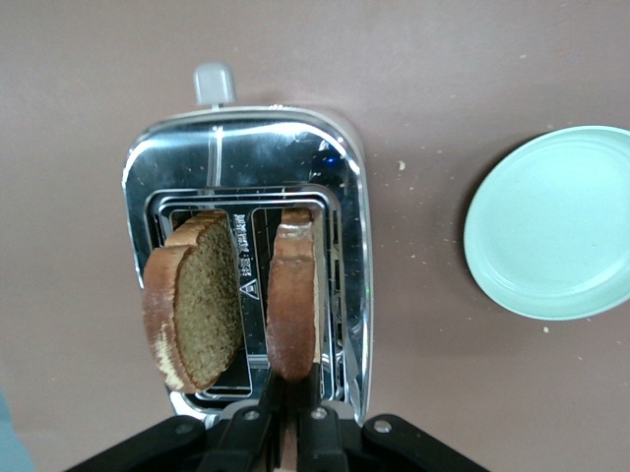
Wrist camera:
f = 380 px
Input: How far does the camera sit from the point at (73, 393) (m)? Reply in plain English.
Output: 0.534 m.
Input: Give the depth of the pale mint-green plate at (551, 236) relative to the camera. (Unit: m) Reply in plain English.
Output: It's about 0.390 m away.
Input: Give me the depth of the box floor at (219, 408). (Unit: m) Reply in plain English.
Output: I can't see the box floor here.
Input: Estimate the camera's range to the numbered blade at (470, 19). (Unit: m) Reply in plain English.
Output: I don't see the numbered blade anywhere in the frame.
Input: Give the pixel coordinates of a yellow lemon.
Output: The camera can't see the yellow lemon from here.
